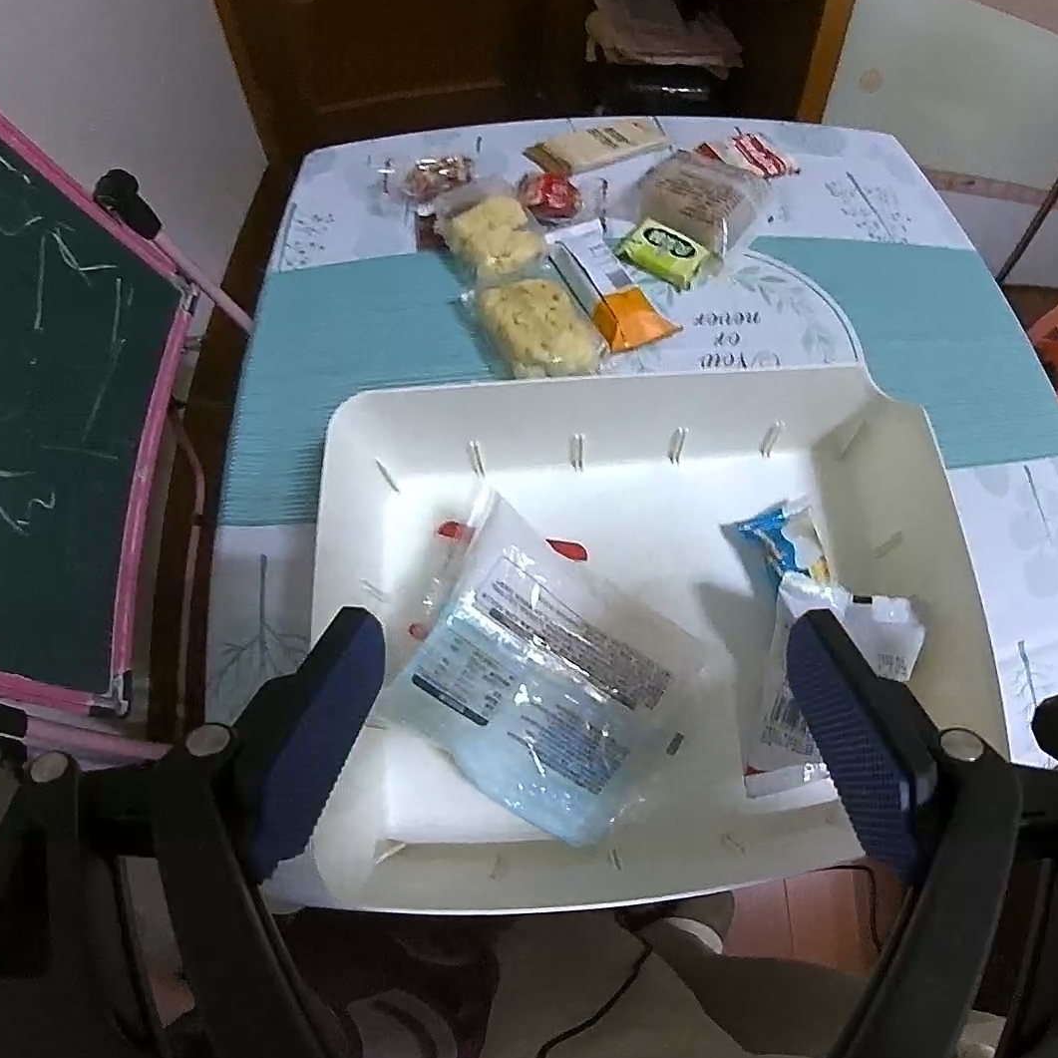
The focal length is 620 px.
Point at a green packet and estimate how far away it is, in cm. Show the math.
Pixel: (661, 250)
Opposite edges: (625, 234), (704, 274)
Apparent size = sqrt((704 - 625)^2 + (274 - 234)^2) = 89 px
Actual size ≈ 6.7 cm
Distance = focal length * actual size / apparent size = 620 * 6.7 / 89 = 46.7 cm
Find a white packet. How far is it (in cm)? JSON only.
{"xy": [779, 728], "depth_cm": 27.9}
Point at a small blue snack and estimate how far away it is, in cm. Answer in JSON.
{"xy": [781, 539], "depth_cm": 32.5}
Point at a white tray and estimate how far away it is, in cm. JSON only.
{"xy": [601, 410], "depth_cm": 32.4}
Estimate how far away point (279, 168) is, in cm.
148.3
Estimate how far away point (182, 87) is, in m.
0.95
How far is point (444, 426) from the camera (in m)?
0.32
